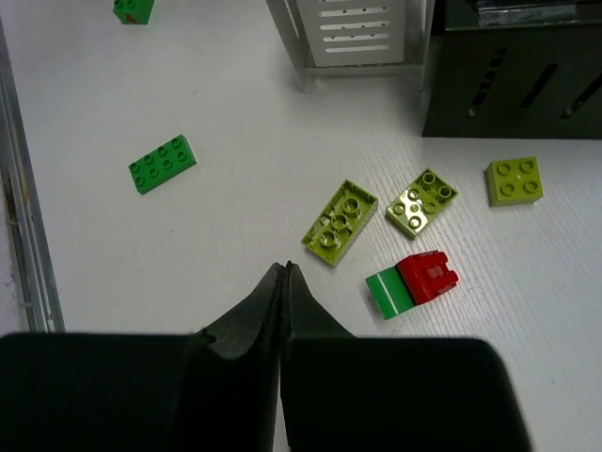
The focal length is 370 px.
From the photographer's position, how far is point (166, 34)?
40.1cm

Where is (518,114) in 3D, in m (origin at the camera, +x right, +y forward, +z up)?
(0.156, 0.262, 0.084)

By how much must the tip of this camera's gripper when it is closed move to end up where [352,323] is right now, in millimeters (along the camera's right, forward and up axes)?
(48, 149, -58)

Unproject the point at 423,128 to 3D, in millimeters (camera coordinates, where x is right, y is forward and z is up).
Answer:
(101, 304, 85)

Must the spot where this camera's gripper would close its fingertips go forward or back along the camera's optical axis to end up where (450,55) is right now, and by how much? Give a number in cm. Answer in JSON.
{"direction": "forward", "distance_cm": 6.0}

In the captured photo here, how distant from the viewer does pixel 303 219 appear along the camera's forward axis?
325 millimetres

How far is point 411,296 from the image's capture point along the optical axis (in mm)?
257

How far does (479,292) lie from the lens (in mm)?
282

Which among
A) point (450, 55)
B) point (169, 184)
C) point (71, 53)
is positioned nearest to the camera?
point (450, 55)

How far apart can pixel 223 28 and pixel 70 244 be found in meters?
0.275

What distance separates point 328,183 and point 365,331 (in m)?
0.130

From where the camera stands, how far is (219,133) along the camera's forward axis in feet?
1.184

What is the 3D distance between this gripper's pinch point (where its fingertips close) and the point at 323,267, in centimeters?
16.6

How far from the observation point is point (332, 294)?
0.307 meters

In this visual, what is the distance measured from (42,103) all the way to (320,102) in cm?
32.7

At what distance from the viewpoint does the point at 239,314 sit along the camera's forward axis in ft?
0.309

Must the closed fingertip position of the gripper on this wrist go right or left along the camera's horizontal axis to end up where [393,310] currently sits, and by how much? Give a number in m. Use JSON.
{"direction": "right", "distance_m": 0.070}

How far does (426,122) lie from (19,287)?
426 millimetres

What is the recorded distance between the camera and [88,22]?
430 mm

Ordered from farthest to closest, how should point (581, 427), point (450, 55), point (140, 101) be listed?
1. point (140, 101)
2. point (581, 427)
3. point (450, 55)

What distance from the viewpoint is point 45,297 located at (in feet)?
1.221

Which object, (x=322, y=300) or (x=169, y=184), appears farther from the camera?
(x=169, y=184)

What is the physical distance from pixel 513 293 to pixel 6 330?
1.535ft

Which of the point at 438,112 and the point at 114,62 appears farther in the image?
the point at 114,62

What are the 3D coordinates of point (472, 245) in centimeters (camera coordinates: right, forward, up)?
(13.6, 29.0, -1.1)

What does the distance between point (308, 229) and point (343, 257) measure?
0.129 feet

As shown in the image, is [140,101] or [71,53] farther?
[71,53]
